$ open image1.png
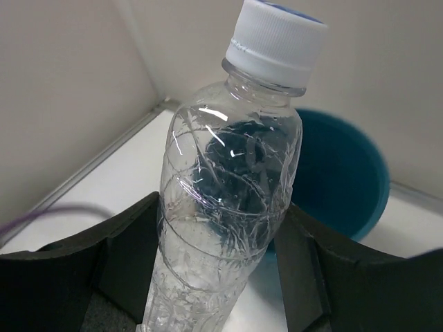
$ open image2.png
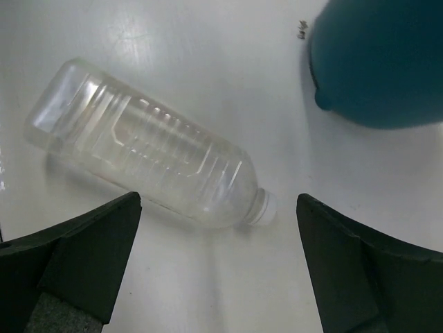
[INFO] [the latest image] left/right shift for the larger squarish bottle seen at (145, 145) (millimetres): left 64
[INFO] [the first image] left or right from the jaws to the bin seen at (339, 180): right
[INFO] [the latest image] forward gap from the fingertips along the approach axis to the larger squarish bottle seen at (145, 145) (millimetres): 78
